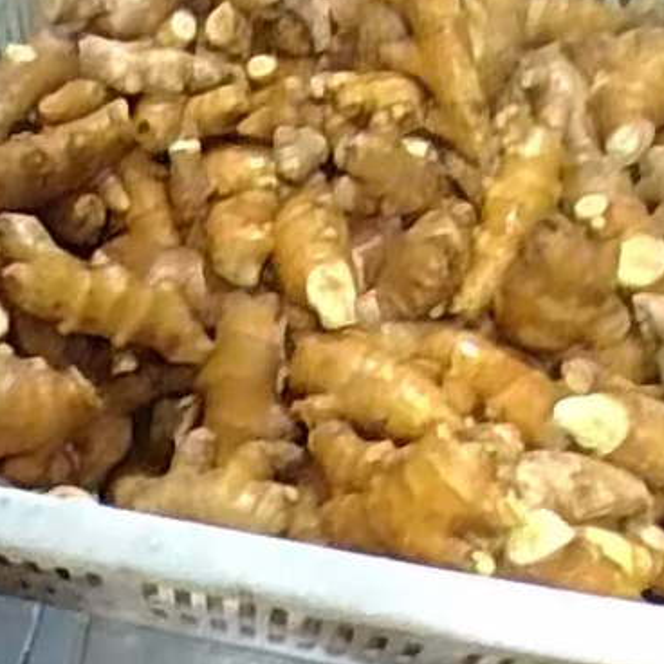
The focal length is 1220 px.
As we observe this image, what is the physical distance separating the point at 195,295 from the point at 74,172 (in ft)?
0.241

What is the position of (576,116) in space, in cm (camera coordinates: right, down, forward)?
(10.2, -9.1, 51.2)

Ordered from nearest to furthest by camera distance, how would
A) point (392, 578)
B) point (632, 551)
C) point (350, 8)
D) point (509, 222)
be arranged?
point (392, 578) < point (632, 551) < point (509, 222) < point (350, 8)

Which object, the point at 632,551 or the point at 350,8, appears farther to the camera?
the point at 350,8

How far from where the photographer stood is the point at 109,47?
1.621 ft

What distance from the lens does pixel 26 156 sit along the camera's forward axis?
468mm

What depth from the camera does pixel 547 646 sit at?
1.189ft

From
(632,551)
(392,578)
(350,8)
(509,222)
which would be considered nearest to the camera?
(392,578)

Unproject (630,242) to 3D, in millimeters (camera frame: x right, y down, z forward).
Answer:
(112, -34, 468)

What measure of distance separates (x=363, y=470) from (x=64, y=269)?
0.429ft

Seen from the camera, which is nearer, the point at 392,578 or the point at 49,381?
the point at 392,578

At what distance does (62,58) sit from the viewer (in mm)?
494

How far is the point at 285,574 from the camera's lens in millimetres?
359

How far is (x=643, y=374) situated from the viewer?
0.491 m

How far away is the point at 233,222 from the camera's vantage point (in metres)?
0.470

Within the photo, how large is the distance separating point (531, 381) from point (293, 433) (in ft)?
0.304

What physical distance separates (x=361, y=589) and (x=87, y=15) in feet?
0.927

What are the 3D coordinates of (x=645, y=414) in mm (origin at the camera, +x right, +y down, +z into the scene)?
(108, 28, 433)

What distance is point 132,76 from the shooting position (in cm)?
49.1

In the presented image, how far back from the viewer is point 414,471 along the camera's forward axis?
15.17 inches

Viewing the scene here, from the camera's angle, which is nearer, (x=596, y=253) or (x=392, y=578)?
(x=392, y=578)

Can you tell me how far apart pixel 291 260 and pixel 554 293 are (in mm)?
99

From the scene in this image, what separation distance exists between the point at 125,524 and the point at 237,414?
0.096 meters
